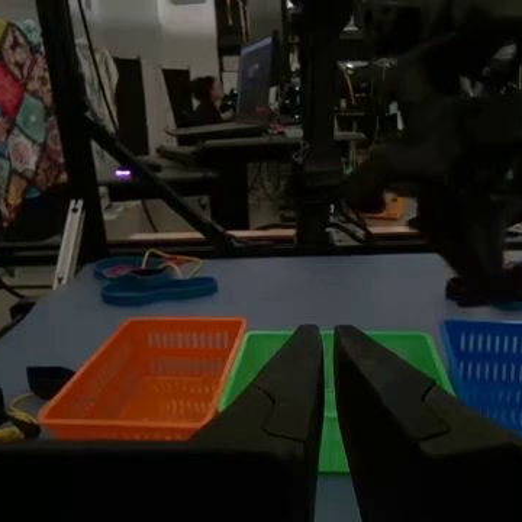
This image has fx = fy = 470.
[request] If the frame stays fixed, which way must the picture move to put the green basket at x=412, y=345 in the centre, left or right?
[reply] Left.
[request] Should a person facing the camera turn right to look at the orange basket at x=141, y=396?
[reply] Yes.
